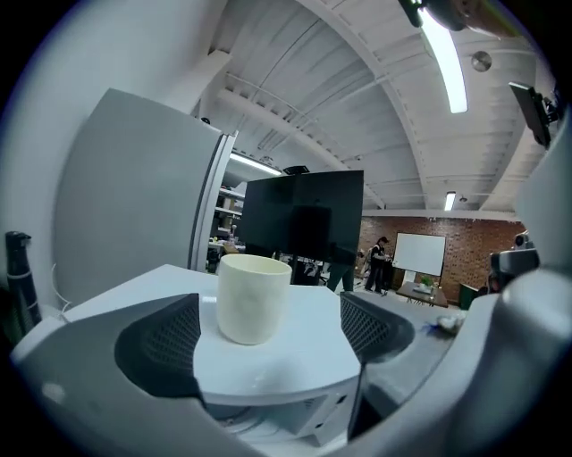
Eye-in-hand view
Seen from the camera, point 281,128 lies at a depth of 1861mm.
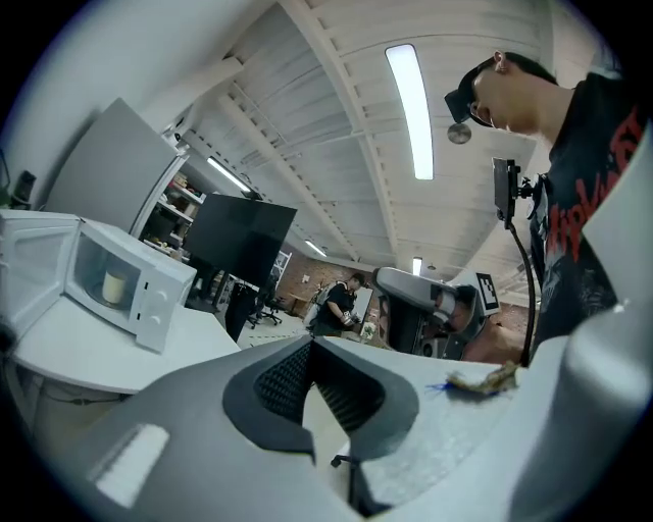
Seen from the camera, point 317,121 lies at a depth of 1512mm.
